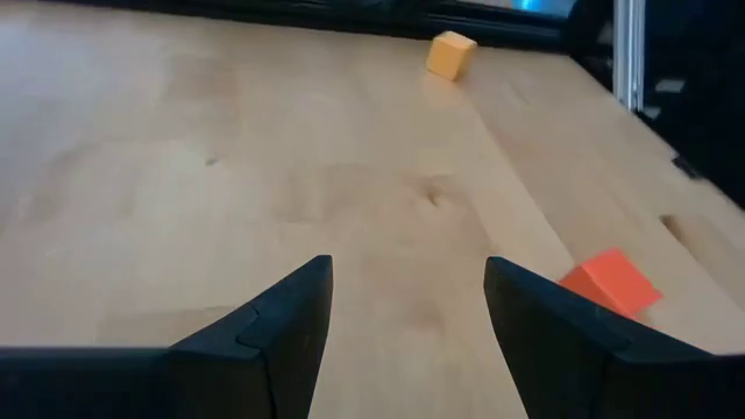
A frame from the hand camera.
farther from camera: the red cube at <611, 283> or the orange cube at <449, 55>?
the orange cube
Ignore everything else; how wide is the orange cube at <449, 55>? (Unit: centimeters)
~3.7 cm
